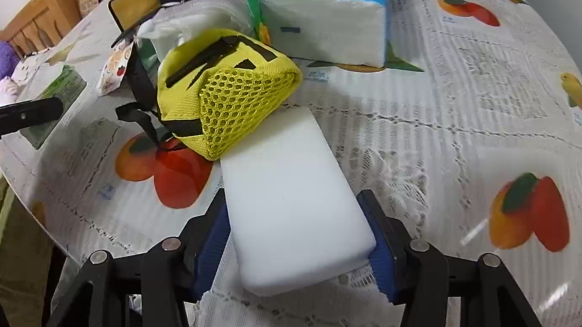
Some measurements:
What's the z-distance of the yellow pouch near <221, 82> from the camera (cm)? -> roughly 11.2cm
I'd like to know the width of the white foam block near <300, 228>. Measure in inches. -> roughly 1.9in
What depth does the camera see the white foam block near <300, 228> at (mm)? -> roughly 90mm
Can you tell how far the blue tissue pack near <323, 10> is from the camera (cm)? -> roughly 15.8cm
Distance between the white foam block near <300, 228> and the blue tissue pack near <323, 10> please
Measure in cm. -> roughly 13.4cm
